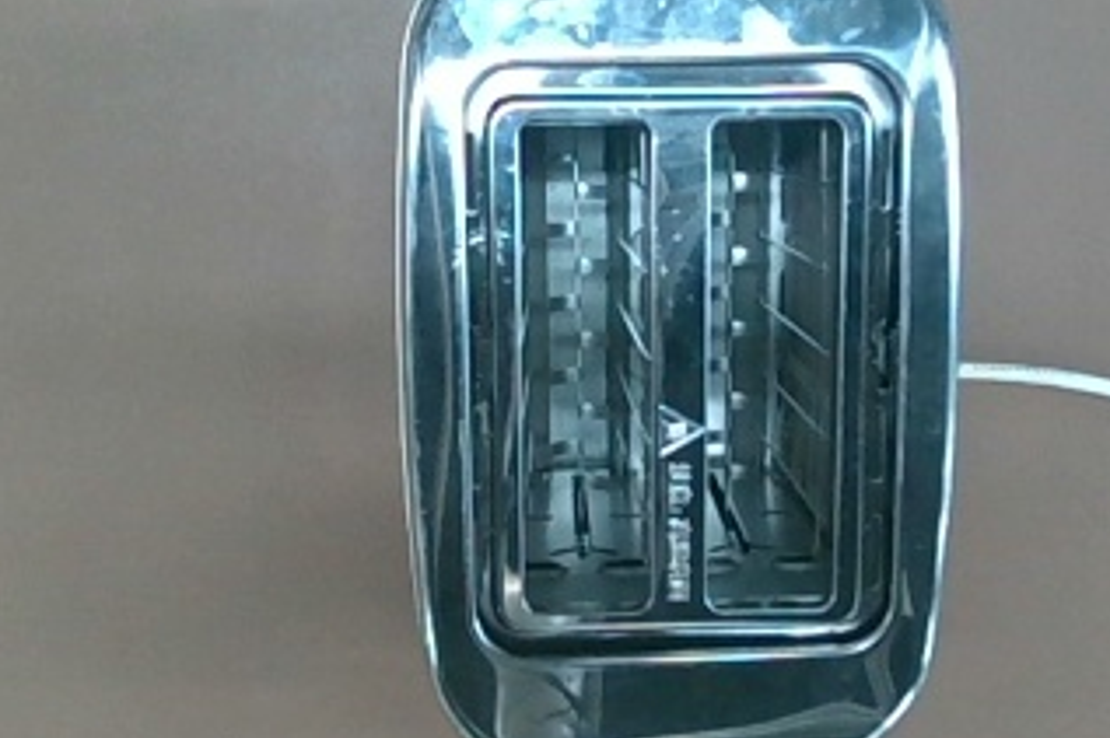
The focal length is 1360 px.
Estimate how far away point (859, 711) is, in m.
0.394
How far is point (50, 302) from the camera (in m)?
0.552
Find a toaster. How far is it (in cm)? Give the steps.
Location: (681, 348)
Opposite edges: (397, 342), (957, 342)
Apparent size = 957 − 397 = 560 px
Real size ≈ 15.7 cm
Depth = focal length × real size ÷ apparent size = 1360 × 15.7 ÷ 560 = 38.1 cm
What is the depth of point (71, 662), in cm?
57.2
